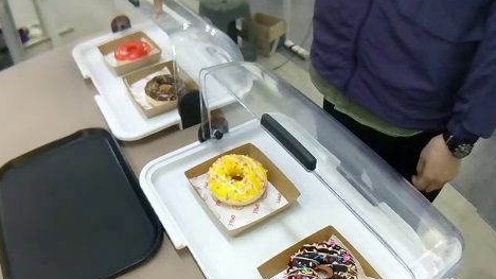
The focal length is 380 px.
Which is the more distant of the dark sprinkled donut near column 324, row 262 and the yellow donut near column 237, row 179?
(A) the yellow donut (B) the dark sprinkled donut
A
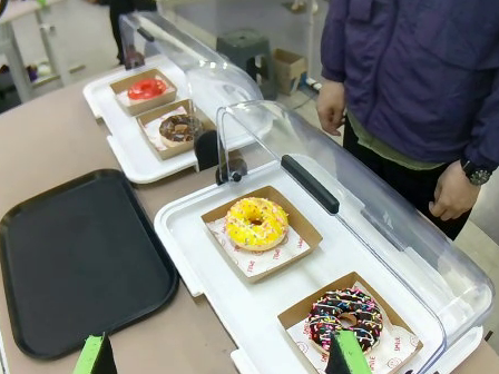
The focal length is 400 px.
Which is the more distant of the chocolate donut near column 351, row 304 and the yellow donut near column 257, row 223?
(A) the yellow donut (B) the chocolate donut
A
